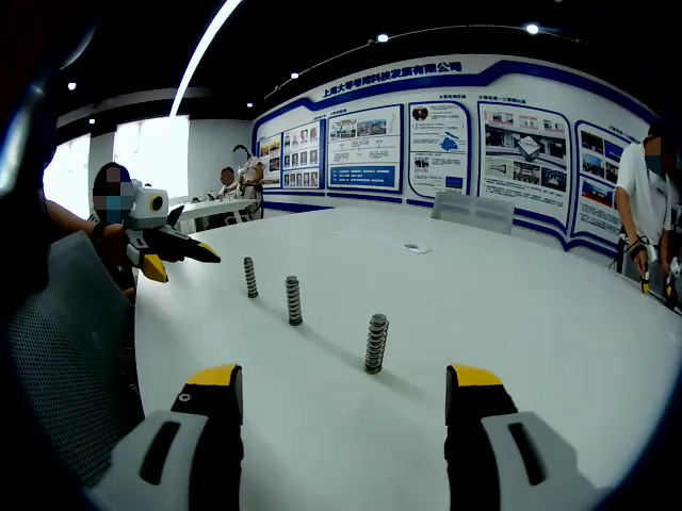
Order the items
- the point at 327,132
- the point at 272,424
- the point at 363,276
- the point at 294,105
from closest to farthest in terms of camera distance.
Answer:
1. the point at 272,424
2. the point at 363,276
3. the point at 327,132
4. the point at 294,105

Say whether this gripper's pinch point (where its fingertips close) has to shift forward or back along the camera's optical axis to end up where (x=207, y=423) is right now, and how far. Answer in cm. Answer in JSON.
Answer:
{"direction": "back", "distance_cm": 6.8}

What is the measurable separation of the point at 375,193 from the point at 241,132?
140.55 inches

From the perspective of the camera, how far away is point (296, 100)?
2984 millimetres

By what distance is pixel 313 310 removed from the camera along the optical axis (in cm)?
28.3

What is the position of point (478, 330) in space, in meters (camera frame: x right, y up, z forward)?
(0.165, -0.083, 0.234)

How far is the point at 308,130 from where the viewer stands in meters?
2.96

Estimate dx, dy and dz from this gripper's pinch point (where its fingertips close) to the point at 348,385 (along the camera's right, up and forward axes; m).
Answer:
(-0.001, -0.041, 0.045)

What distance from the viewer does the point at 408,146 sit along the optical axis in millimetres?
2081

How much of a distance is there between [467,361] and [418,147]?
2.33 metres

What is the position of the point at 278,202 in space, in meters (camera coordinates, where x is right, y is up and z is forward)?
(-1.217, 1.115, 3.880)

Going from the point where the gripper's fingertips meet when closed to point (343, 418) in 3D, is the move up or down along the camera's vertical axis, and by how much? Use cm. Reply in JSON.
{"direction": "down", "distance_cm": 5.4}

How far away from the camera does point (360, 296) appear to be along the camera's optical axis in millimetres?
319

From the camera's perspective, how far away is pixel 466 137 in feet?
5.45

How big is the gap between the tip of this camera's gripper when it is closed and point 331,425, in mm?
57

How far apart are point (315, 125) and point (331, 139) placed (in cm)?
45.1

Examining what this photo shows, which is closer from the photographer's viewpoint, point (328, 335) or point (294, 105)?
point (328, 335)

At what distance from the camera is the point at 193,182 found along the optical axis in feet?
11.37

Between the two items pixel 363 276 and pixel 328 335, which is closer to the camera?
pixel 328 335

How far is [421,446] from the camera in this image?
11.0 centimetres

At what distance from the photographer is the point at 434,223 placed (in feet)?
3.09

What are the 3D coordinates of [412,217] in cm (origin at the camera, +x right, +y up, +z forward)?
(33.0, 22.5, 104.8)

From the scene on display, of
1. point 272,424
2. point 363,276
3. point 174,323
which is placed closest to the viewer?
point 272,424

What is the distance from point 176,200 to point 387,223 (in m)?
4.29

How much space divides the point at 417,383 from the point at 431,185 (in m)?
2.25

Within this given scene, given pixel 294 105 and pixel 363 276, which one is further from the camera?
pixel 294 105

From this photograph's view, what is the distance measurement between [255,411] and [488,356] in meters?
0.23
